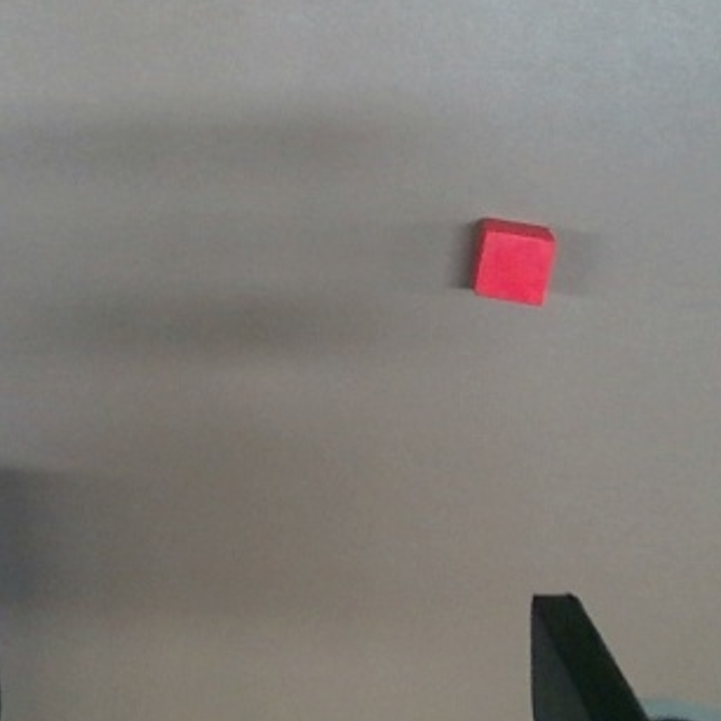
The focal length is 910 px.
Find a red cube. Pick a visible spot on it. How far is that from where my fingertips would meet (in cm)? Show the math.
Where the fingertips would meet: at (265, 614), depth ~ 16.4 cm
Red cube: at (515, 254), depth ~ 46.2 cm
Forward = object depth - fingertip depth = 46.2 - 16.4 = 29.8 cm
Right of the fingertips ~ 10.7 cm
Down from the fingertips ~ -7.4 cm
Distance = sqrt(forward**2 + right**2 + down**2) = sqrt(29.8**2 + 10.7**2 + (-7.4)**2) = 32.5 cm
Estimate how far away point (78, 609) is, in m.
0.591
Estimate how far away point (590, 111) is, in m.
0.466
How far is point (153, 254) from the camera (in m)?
0.519
